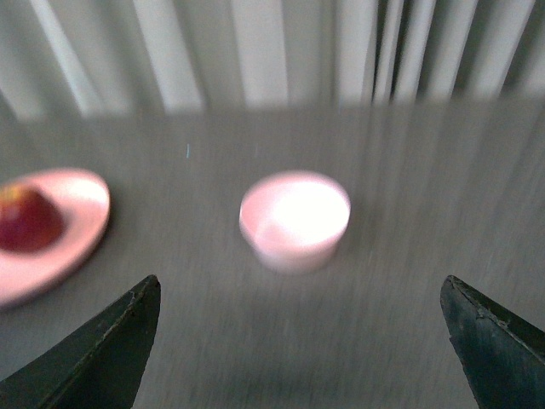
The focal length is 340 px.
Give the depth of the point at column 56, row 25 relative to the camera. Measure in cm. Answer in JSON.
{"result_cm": 59.6}

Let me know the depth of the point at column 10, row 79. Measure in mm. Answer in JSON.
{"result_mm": 662}

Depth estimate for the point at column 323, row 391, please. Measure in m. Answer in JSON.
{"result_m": 0.256}

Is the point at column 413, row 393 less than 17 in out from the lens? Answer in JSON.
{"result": true}

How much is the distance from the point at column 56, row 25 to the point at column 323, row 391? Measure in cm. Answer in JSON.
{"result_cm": 71.4}

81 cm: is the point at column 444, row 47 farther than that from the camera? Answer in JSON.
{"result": false}

